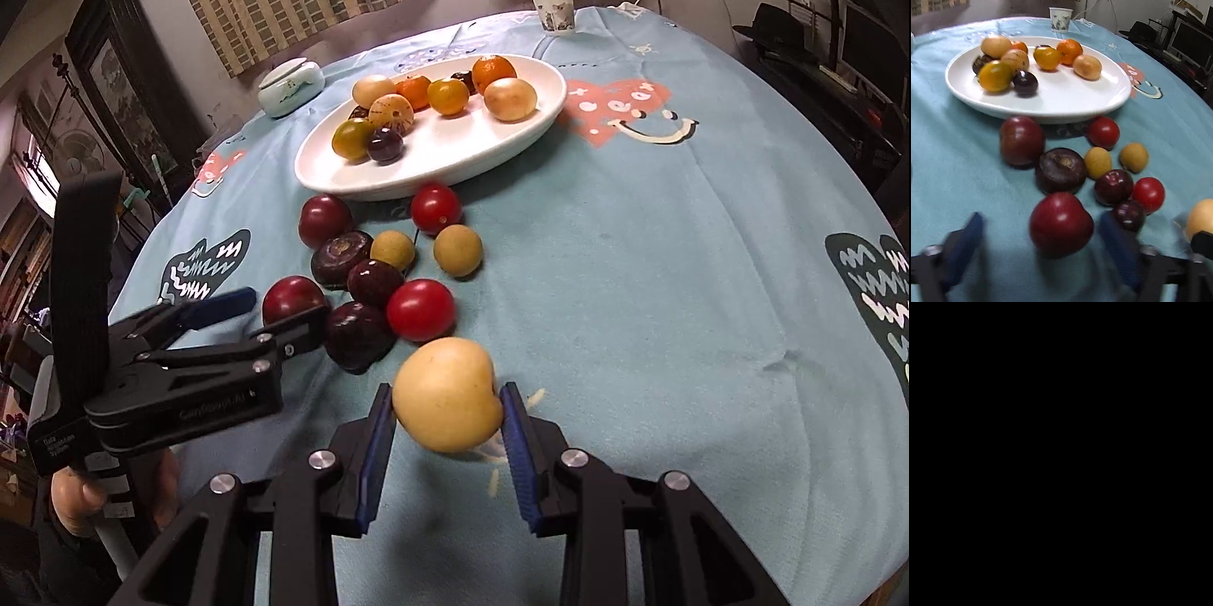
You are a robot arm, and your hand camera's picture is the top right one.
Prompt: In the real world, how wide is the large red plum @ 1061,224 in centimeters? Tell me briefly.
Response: Something like 3.7 cm.

